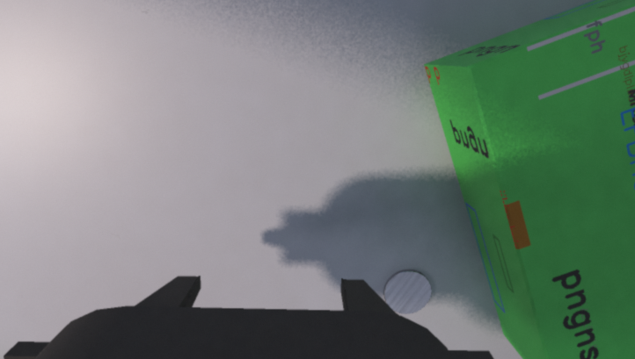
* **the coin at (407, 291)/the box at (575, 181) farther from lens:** The coin
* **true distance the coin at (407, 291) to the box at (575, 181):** 80mm
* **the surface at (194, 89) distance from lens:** 169mm
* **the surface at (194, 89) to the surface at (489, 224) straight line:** 115mm
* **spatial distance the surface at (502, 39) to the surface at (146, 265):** 156mm
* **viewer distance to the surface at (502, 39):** 157mm
